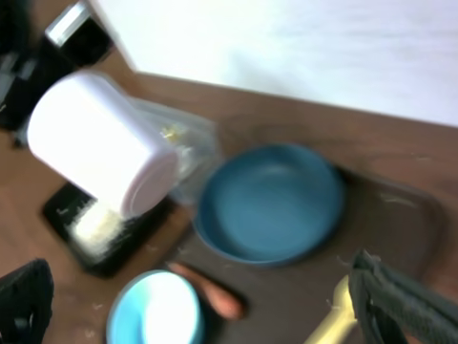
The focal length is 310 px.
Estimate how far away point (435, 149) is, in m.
0.43
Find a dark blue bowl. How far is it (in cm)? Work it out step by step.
Position in the image: (272, 196)
Edge pixels: (251, 263), (291, 144)
Span in the image = sqrt((291 - 251)^2 + (263 - 144)^2) = 126 px
True span ≈ 18.7 cm
Distance from the camera = focal length * true span / span in the image = 310 * 18.7 / 126 = 46.0 cm
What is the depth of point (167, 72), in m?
0.90
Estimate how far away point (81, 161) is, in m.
0.21
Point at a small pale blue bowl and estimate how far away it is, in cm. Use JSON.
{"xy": [156, 313], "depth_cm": 42.8}
